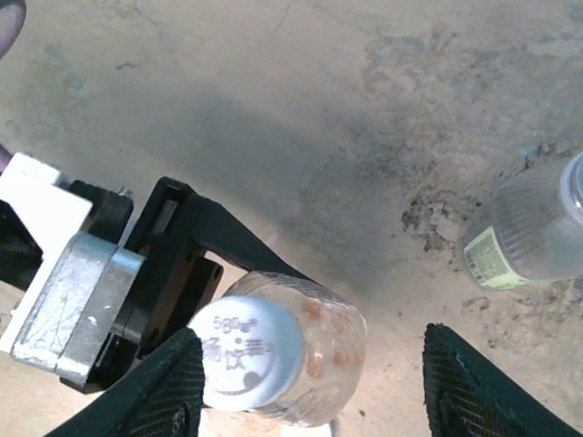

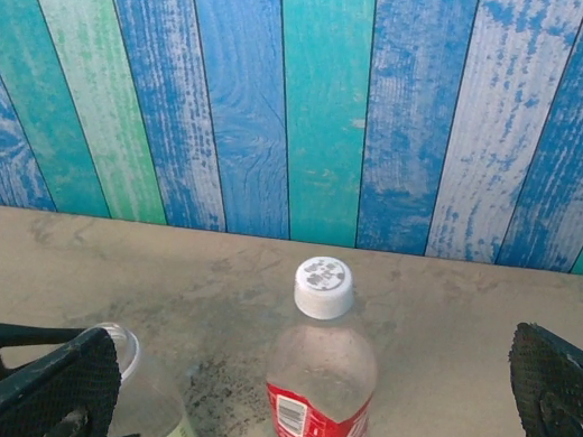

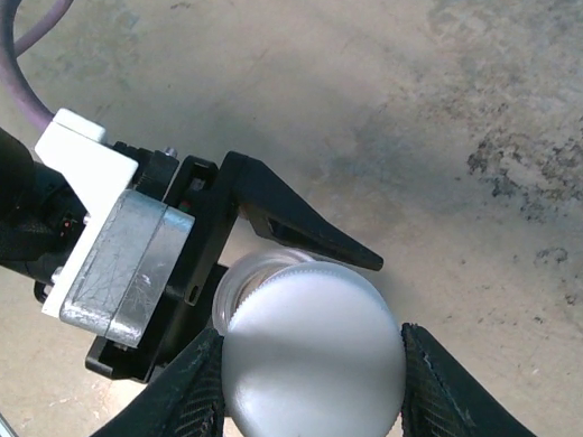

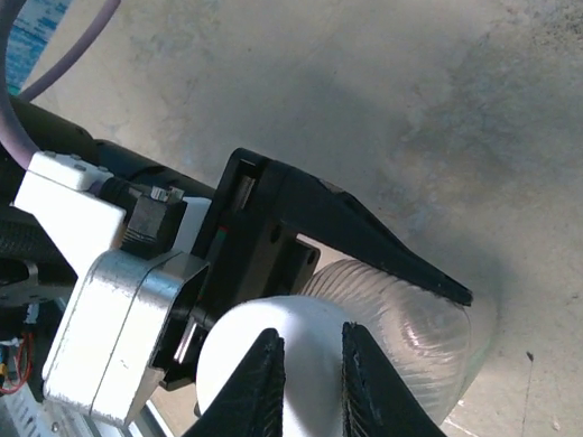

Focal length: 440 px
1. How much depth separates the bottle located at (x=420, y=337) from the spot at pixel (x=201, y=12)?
28.5 centimetres.
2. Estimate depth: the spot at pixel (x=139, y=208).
11.8 centimetres.
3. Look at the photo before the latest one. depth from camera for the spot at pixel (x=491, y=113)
34.5 centimetres.
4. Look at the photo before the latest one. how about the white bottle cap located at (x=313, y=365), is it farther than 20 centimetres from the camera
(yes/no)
No.
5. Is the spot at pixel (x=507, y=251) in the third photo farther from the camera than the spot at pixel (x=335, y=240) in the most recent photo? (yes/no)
Yes.
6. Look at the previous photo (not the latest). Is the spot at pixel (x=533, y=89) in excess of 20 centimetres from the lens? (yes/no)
Yes.
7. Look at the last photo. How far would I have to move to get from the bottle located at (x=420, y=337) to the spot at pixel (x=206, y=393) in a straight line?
7.8 centimetres.
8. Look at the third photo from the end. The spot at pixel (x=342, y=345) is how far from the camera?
25.8 centimetres.
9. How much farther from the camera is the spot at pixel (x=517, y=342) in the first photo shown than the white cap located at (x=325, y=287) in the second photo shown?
11.1 centimetres.
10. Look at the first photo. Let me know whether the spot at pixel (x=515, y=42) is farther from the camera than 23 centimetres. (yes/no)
Yes.
